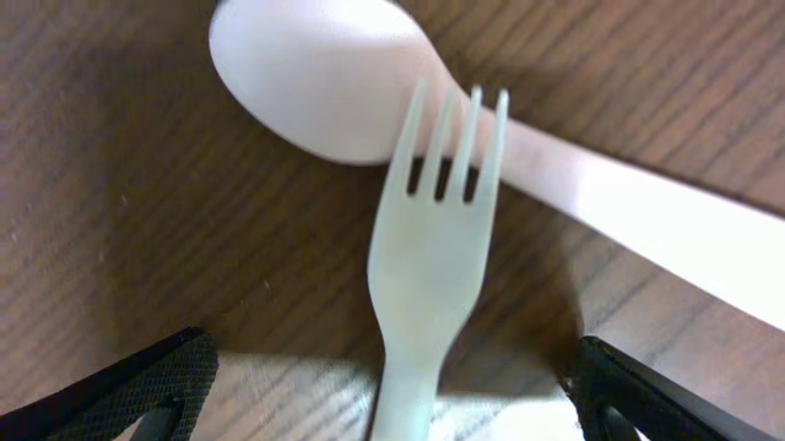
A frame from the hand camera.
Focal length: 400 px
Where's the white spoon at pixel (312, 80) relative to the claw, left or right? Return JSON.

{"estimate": "left"}

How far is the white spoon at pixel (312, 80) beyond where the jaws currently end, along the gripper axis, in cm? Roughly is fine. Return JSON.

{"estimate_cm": 2}

